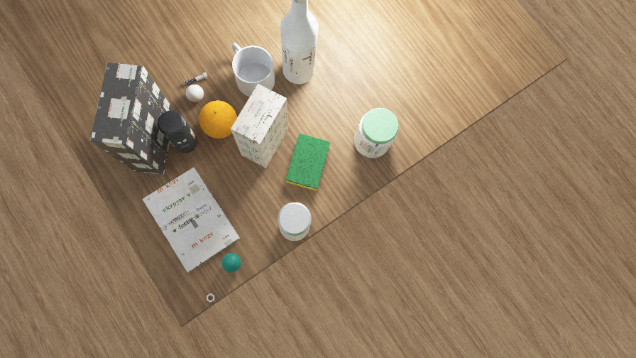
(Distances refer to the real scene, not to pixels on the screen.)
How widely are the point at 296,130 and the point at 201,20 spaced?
1.188ft

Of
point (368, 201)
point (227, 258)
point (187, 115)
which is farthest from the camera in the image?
point (368, 201)

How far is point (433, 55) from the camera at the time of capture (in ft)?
3.615

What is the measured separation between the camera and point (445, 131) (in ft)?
3.476

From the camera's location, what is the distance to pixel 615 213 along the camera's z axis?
1893mm

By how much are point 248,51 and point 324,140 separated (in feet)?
0.869

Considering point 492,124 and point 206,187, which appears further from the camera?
point 492,124

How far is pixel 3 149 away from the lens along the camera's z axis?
5.974 ft

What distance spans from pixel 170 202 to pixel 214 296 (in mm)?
224

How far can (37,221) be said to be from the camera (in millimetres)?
1764

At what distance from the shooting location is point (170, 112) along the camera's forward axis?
35.23 inches

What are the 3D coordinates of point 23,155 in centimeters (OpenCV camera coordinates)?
(-119.8, -9.4, 181.9)

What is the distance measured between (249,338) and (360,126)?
110.4 cm

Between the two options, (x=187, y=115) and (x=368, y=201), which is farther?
(x=368, y=201)

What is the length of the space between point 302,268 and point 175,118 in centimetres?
102.7

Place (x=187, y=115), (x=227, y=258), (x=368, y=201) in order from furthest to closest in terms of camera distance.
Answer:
(x=368, y=201) → (x=187, y=115) → (x=227, y=258)

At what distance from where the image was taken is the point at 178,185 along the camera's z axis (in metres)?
0.987

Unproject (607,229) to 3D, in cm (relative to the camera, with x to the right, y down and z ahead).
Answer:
(121.1, 21.2, 187.6)

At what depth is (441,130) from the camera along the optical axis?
41.71 inches

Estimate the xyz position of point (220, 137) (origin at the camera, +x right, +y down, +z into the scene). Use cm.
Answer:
(-21.6, -9.2, 99.0)

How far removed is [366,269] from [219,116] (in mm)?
1046

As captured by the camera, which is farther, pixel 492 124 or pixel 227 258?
pixel 492 124

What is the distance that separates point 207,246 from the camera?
3.153 feet
